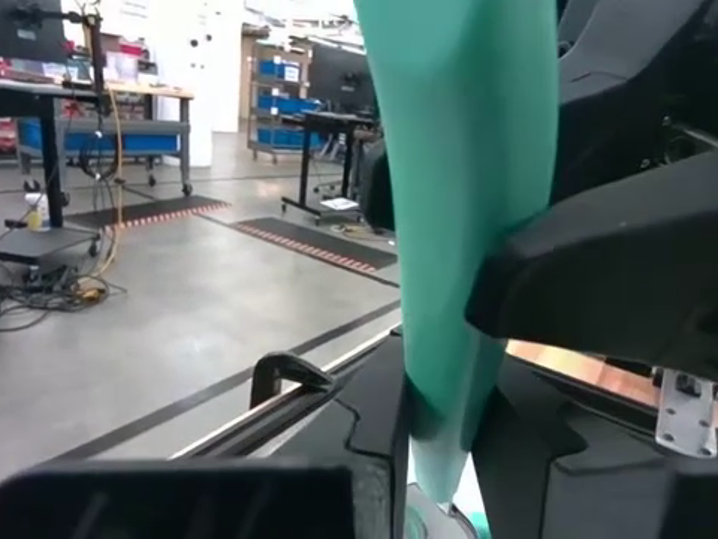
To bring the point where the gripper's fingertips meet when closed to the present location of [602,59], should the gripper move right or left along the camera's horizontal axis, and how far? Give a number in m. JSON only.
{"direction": "right", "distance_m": 0.027}

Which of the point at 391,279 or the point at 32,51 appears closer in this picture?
the point at 32,51

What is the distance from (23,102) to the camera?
2.739m

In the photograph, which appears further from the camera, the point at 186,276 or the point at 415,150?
the point at 186,276

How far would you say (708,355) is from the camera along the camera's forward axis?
0.209 ft

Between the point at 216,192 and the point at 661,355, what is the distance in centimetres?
537.2

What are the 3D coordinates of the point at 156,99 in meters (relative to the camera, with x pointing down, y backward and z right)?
(-1.641, -4.818, -1.950)

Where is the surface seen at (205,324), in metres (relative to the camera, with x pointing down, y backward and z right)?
(0.274, -2.480, -0.763)

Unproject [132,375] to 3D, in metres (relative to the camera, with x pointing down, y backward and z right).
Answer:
(0.425, -2.002, -0.907)

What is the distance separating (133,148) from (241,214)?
3.527ft

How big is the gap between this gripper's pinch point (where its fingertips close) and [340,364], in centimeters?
40.1

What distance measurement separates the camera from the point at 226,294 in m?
2.871

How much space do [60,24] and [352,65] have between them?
2.214 metres

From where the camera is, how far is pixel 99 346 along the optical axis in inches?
85.59

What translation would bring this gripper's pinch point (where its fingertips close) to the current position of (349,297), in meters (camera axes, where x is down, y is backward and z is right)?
(0.152, -2.914, -0.073)

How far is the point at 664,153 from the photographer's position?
0.103 m

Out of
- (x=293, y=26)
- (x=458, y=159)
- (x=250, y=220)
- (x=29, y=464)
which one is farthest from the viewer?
(x=293, y=26)

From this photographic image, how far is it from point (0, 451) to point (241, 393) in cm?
75.8

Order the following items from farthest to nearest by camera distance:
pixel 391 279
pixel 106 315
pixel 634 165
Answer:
1. pixel 391 279
2. pixel 106 315
3. pixel 634 165

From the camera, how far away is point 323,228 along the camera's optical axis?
4.358 meters

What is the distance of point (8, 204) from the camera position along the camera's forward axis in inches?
132.07

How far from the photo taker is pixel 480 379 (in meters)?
0.075

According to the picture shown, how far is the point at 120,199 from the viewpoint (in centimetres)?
410.9

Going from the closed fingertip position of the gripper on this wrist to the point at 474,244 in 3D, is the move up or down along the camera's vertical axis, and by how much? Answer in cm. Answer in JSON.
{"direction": "up", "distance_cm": 2.3}

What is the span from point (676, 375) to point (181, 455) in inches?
21.37

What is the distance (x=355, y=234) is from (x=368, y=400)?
4251mm

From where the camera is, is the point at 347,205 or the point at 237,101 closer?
the point at 347,205
